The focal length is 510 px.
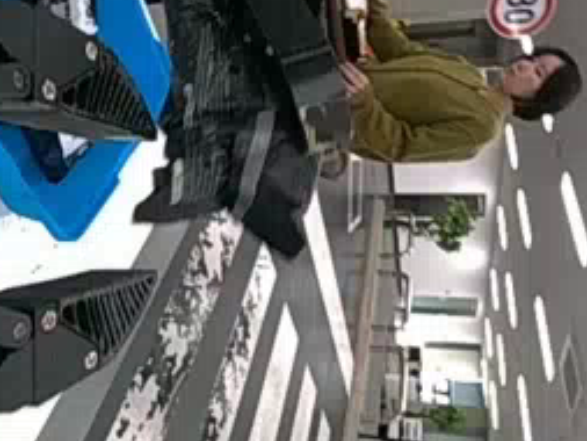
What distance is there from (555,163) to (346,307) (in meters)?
3.263

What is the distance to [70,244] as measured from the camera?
2.134 ft

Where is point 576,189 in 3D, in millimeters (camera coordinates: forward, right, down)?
(5412, 3134, -346)

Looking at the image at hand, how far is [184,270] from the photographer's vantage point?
248.3cm

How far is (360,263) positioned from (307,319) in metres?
3.368

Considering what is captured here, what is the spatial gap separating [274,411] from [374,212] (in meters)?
5.661

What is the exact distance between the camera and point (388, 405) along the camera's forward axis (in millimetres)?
8559

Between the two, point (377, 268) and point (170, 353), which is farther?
point (377, 268)

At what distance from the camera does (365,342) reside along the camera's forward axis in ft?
24.288

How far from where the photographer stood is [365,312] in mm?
7654

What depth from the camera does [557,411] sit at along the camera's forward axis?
5.821m

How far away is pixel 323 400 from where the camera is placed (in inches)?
211.24

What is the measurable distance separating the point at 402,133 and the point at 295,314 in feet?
9.763

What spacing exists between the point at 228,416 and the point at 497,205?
7.673 m

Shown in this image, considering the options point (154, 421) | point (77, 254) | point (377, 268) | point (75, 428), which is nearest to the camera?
point (77, 254)

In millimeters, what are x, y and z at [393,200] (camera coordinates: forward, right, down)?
(9700, 1937, -385)

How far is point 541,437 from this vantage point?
6.604 meters

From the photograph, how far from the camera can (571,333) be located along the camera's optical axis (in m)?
5.478

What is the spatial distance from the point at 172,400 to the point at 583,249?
445.6 centimetres

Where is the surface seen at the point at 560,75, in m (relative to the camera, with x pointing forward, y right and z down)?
(1.613, 0.887, -0.482)

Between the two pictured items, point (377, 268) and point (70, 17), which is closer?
point (70, 17)

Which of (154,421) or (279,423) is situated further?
(279,423)

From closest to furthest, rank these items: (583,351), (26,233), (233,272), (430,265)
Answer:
(26,233), (233,272), (583,351), (430,265)
